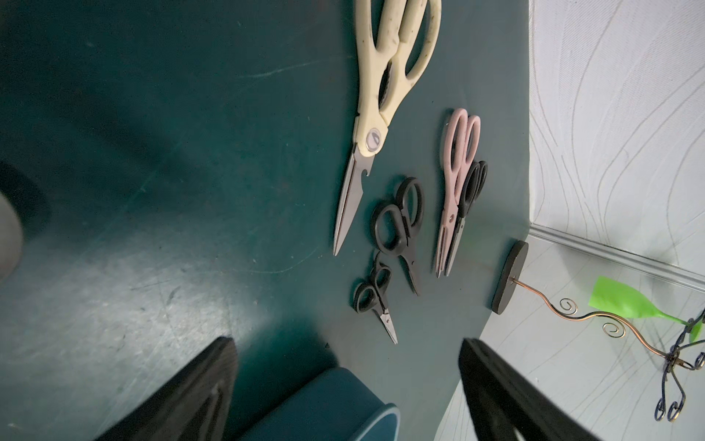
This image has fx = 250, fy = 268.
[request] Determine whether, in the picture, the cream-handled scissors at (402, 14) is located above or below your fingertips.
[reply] The cream-handled scissors at (402, 14) appears above the fingertips in the picture.
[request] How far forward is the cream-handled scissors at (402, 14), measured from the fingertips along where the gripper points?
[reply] Estimated 13.7 cm.
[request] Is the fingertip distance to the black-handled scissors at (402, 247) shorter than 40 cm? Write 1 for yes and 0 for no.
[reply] 1
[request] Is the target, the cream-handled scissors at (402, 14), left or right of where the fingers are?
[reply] Looks like right.
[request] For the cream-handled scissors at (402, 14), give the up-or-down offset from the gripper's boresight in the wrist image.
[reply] Just 12.5 cm up.
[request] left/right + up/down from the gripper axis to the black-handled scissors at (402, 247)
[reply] Move 5.3 cm right and 5.1 cm down.
